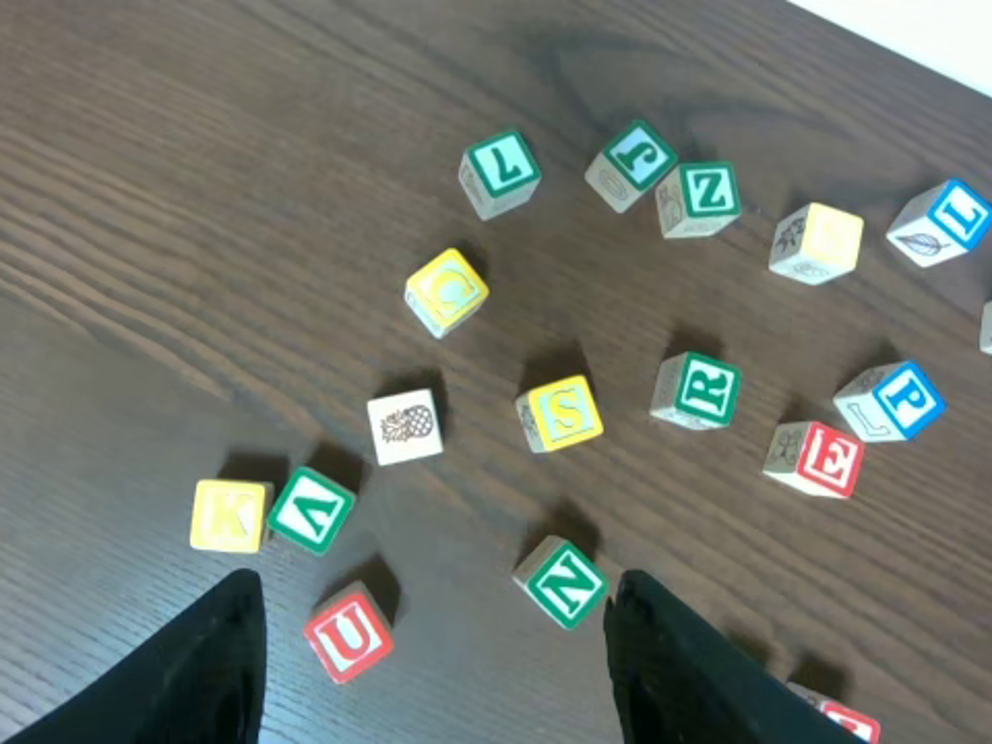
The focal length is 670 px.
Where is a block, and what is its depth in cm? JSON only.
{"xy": [939, 228], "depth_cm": 35.0}
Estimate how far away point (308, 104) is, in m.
0.363
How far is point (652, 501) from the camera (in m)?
0.347
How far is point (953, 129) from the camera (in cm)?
39.5
